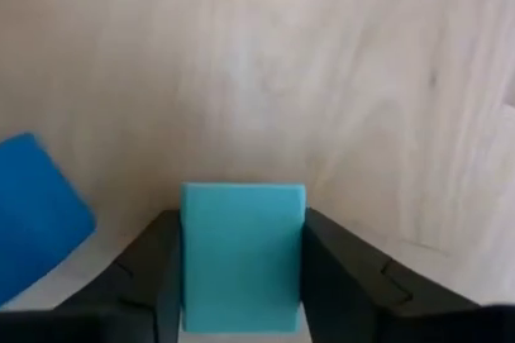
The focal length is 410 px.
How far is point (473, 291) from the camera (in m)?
0.123
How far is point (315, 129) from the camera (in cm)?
11.1
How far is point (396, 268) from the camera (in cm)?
7.2
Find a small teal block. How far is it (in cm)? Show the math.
Pixel: (242, 218)
Endpoints: (243, 184), (243, 332)
Apparent span = 332 − 184 = 148 px
True span ≈ 3.5 cm
Depth = focal length × true span ÷ apparent span = 410 × 3.5 ÷ 148 = 9.7 cm
